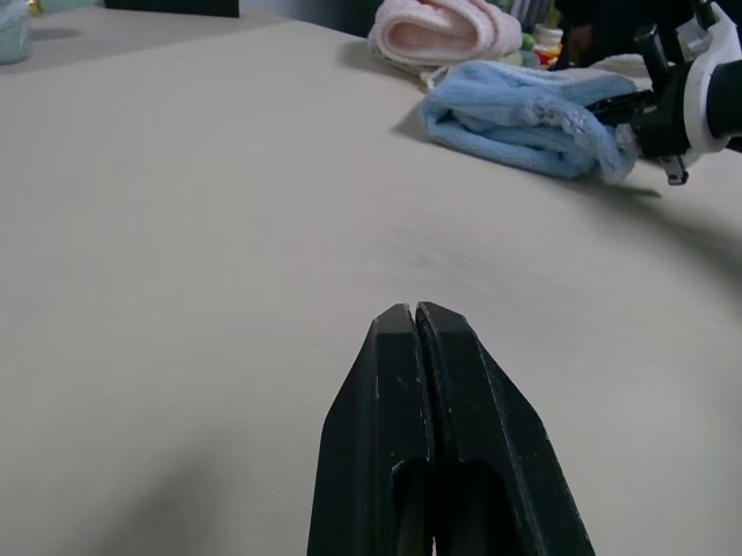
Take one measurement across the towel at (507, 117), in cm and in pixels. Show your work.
Physical size ≈ 14.5 cm
Edge pixels: (420, 108), (612, 128)
Size in the image = √((612 − 420)² + (128 − 108)²) = 193 px
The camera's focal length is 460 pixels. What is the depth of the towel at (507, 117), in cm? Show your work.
Distance from the camera = focal length × physical size ÷ size in the image = 460 × 14.5 ÷ 193 = 34.6 cm
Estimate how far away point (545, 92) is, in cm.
35.3
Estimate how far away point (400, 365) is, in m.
0.07
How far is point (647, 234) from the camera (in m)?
0.30
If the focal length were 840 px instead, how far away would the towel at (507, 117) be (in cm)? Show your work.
Distance from the camera = focal length × physical size ÷ size in the image = 840 × 14.5 ÷ 193 = 63.1 cm
